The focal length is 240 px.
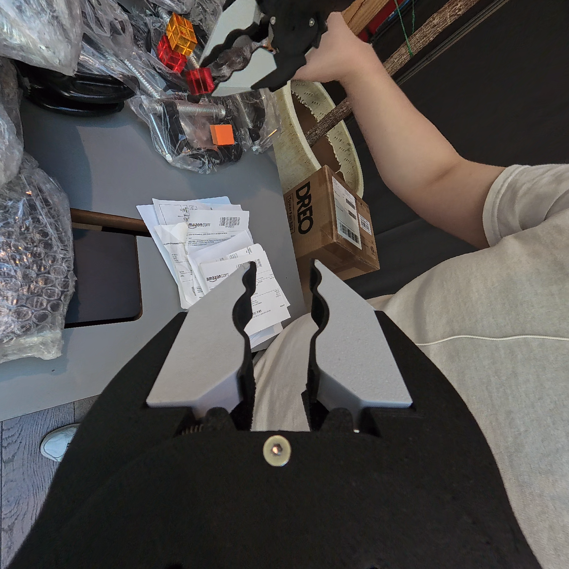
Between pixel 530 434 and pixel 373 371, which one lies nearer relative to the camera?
pixel 373 371

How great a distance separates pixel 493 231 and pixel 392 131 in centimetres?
20.8

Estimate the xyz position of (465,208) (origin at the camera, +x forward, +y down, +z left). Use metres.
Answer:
(0.357, -0.114, -0.271)

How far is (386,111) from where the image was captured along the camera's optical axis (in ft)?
1.166

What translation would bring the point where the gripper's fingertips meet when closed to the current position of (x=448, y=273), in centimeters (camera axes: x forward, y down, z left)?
(10.5, 0.3, -17.8)

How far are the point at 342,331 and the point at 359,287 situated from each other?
197.7 cm

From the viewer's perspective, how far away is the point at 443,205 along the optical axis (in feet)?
1.284

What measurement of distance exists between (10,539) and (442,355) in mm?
1243

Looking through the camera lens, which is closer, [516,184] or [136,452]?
[136,452]

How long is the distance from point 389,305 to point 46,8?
13.11 inches

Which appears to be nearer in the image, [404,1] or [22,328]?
[22,328]

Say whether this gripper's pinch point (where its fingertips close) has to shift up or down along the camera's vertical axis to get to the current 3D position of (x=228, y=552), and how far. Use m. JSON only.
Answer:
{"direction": "down", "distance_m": 0.057}

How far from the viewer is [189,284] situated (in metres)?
0.282

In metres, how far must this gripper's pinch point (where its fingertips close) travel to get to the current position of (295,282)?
0.292

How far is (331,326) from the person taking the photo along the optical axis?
8.6 cm

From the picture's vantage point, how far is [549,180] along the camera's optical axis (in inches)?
10.68

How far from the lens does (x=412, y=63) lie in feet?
5.517

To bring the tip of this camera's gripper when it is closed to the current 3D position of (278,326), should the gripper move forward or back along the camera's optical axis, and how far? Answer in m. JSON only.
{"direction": "forward", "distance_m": 0.227}

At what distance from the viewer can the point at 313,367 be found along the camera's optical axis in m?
0.073

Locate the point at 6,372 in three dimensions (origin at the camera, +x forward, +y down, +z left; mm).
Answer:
(181, 67, 210)

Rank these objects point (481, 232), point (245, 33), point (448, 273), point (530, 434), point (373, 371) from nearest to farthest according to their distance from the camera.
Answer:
1. point (373, 371)
2. point (530, 434)
3. point (448, 273)
4. point (245, 33)
5. point (481, 232)

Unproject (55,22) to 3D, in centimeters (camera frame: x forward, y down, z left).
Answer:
(12.3, -13.5, 11.8)

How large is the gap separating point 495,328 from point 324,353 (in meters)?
0.196

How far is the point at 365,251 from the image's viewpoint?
1.883 ft

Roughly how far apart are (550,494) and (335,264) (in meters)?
0.469

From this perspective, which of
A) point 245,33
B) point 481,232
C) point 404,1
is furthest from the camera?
point 404,1

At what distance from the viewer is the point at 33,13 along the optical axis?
0.117m
